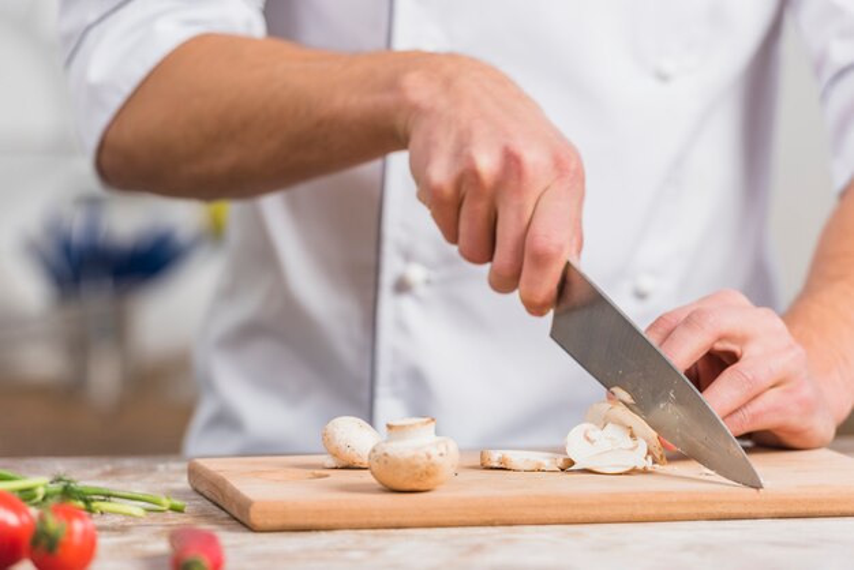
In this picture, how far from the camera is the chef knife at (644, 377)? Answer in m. 1.295
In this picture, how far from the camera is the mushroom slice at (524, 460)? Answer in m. 1.278
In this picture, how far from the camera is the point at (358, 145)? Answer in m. 1.393
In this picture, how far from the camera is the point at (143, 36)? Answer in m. 1.495
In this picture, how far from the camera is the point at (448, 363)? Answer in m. 1.527
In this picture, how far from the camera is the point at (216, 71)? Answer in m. 1.454
